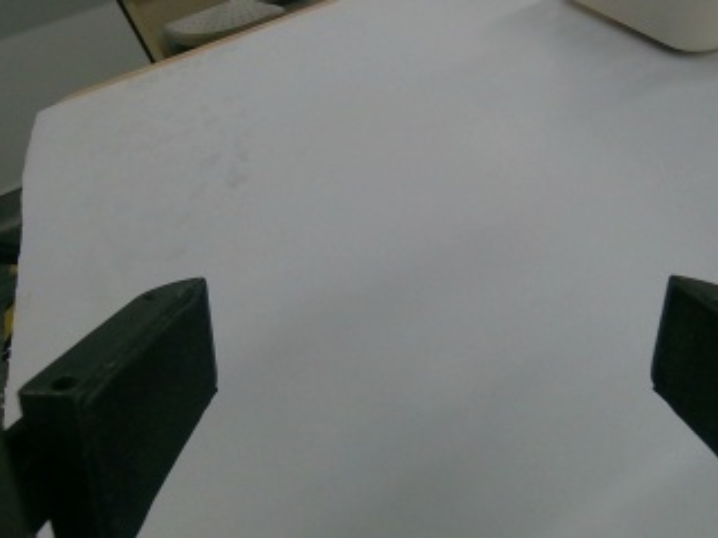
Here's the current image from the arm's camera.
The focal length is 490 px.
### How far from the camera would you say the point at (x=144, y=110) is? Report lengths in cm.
The depth of the point at (x=144, y=110) is 34.2 cm.

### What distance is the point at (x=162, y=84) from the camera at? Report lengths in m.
The point at (x=162, y=84) has a depth from the camera of 0.364 m.

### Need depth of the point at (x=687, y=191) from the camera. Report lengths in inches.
From where the picture was taken, the point at (x=687, y=191) is about 7.9 in away.

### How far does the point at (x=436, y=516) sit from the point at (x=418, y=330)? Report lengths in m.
The estimated distance from the point at (x=436, y=516) to the point at (x=418, y=330) is 0.066 m.

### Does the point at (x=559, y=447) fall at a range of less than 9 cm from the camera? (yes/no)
No.

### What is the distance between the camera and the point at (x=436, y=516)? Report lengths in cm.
From the viewpoint of this photo, the point at (x=436, y=516) is 14.3 cm away.

